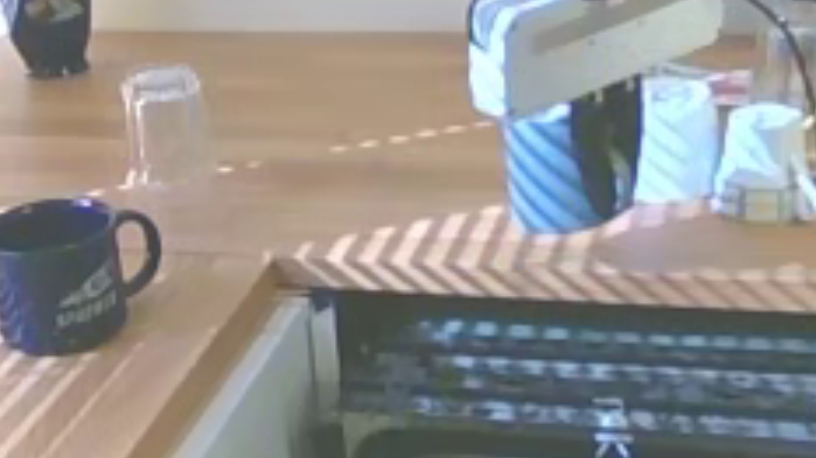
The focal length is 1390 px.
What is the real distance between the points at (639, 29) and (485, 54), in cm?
12.0
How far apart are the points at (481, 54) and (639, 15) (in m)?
0.121
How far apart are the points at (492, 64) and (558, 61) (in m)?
0.051
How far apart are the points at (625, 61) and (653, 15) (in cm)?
3.7
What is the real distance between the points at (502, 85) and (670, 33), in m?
0.143
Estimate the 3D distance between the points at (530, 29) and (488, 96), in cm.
5.0
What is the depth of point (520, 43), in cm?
89.2
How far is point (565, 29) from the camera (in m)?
0.912
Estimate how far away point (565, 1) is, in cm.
90.2
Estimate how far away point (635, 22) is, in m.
0.938
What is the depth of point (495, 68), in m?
0.889
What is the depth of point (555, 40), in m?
0.909
